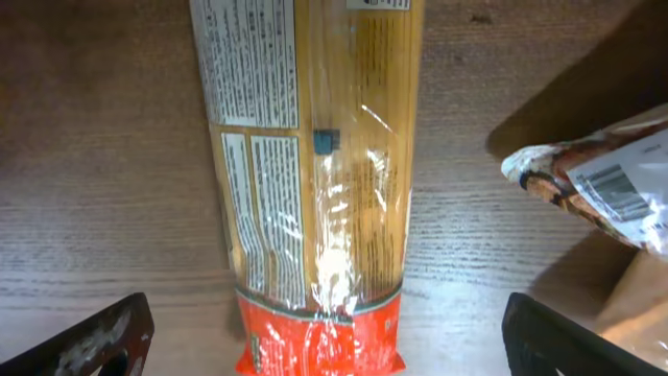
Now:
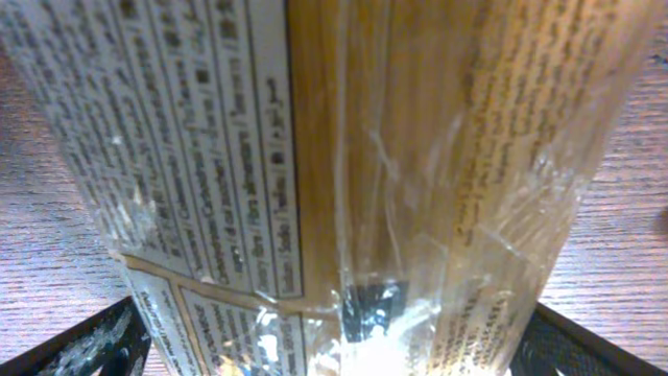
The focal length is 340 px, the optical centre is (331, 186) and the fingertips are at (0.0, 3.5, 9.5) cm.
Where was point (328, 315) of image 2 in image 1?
[307, 138]
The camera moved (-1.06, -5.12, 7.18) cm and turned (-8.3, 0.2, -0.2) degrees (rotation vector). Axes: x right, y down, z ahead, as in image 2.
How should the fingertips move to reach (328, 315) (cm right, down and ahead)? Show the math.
Match in image 1: (307, 138)
Lens distortion: small
With the camera's turn undone = (307, 138) rotated by (8.3, -0.2, 0.2) degrees = (305, 86)
Parallax in y = 86 − 315 = -229 px
Pixels from centre = 86 − 186 = -100 px
Depth = (focal length × move down − pixels from centre × move ahead) / parallax = (340 × (-5.12) − (-100) × 7.18) / (-229) = (-1740.8 − (-718)) / (-229) = -1022.8 / (-229) = 4.5 cm
Right of the camera = (x − centre x) × depth / focal length = (328 − 331) × 4.5 / 340 = 0.0 cm
Down from the camera = (y − centre y) × depth / focal length = (315 − 186) × 4.5 / 340 = 1.7 cm
Offset = (right, down, depth) − fingertips = (0.0, 1.7, 4.5) − (0.0, 3.5, 9.5) = (0.0, -1.8, -5.0) cm
Between the fingers? no
